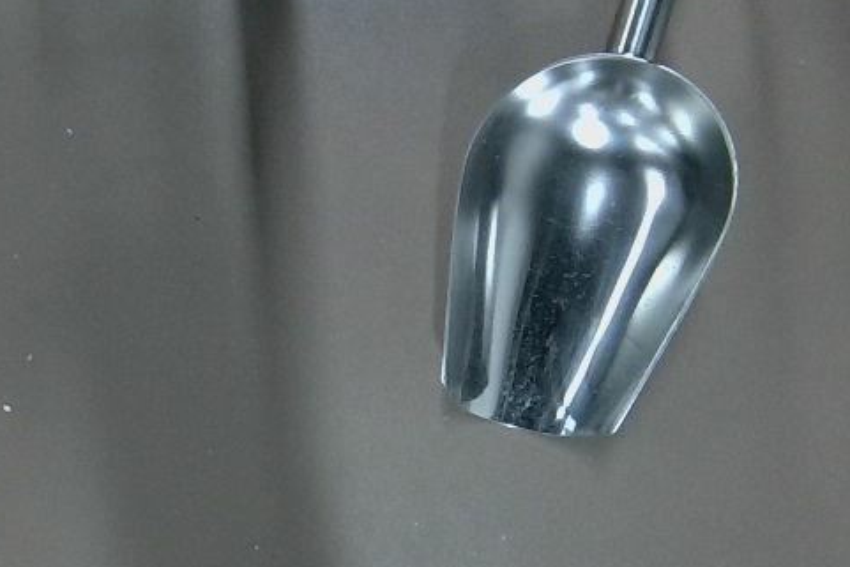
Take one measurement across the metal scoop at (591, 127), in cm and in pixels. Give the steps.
Real size ≈ 8.7 cm
Edges: (515, 89), (734, 198)
Size in the image = √((734 - 515)² + (198 - 89)²) = 245 px
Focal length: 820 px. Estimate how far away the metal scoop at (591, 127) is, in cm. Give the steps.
Distance from the camera = focal length · real size / size in the image = 820 · 8.7 / 245 = 29.1 cm
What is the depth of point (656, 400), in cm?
33.1
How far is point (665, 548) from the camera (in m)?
0.331
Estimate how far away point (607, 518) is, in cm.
33.2
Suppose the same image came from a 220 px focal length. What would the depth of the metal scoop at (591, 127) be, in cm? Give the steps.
Distance from the camera = focal length · real size / size in the image = 220 · 8.7 / 245 = 7.8 cm
